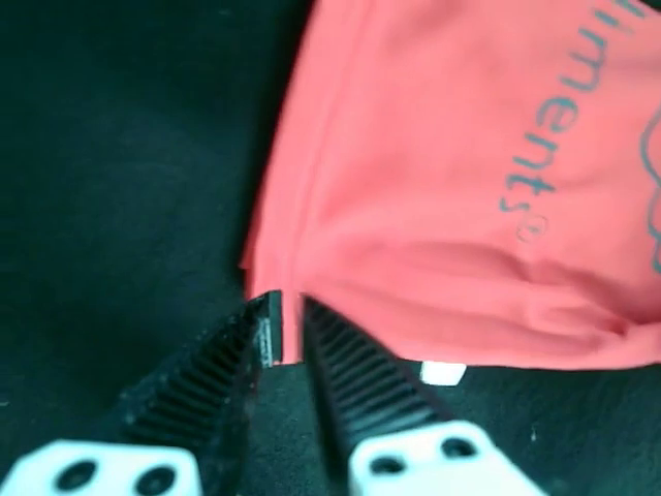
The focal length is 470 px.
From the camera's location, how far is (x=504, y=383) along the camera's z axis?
0.570 feet

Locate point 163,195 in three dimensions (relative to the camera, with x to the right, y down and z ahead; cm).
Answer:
(-5.5, -1.7, 15.5)

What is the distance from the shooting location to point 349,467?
73 mm

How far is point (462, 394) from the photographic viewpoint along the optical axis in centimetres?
17.3

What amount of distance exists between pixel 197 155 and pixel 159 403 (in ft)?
0.30

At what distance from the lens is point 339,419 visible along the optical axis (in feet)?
0.27

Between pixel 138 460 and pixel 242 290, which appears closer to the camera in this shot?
pixel 138 460

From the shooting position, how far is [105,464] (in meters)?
0.07

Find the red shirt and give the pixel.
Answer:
(454,176)

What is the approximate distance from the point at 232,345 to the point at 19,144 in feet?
0.35

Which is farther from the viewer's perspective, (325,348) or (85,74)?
(85,74)

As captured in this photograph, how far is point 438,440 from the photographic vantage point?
7.6cm

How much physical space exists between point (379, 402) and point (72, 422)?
13.6 centimetres

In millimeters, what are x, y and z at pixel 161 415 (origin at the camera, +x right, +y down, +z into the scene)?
(-29, 29, 81)

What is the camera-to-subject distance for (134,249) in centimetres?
15.8

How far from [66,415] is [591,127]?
21.3cm

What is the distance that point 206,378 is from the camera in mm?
92

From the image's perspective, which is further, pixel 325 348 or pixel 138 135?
pixel 138 135
